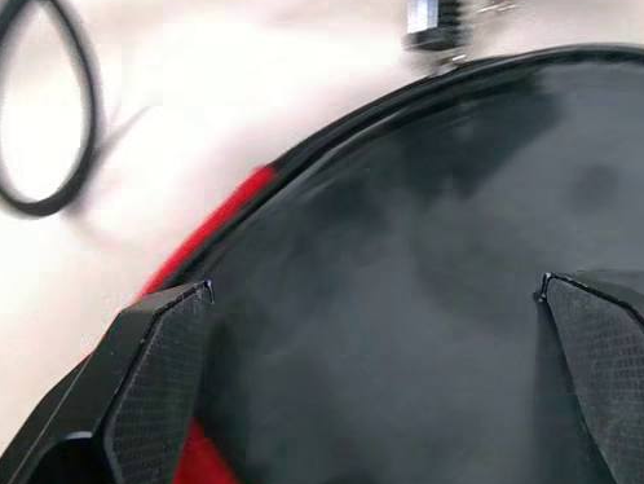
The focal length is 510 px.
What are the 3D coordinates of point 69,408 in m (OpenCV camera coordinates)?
(-0.031, 0.020, 0.061)

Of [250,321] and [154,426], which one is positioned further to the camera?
[250,321]

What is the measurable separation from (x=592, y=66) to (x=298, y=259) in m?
0.088

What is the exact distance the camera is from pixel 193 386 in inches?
3.36

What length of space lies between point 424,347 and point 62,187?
0.108 m

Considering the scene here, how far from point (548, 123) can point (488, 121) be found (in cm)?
1.4

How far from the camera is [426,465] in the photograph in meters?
0.091

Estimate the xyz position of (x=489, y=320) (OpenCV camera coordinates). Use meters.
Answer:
(0.034, 0.016, 0.103)

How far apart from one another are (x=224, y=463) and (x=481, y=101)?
100 millimetres

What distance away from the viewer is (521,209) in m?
0.114

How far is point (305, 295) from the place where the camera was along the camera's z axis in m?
0.108

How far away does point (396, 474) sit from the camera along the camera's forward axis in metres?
0.090

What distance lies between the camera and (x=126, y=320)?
0.077 m

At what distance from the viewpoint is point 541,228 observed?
11.1 cm

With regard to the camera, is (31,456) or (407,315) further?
(407,315)

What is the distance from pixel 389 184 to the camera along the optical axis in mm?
119

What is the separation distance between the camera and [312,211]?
0.381 ft

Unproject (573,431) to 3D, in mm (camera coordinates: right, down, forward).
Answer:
(46, 35, 92)

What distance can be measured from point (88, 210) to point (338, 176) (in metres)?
0.071

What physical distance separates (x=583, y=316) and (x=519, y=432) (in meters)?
0.025

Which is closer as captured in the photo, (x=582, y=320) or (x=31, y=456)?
(x=31, y=456)
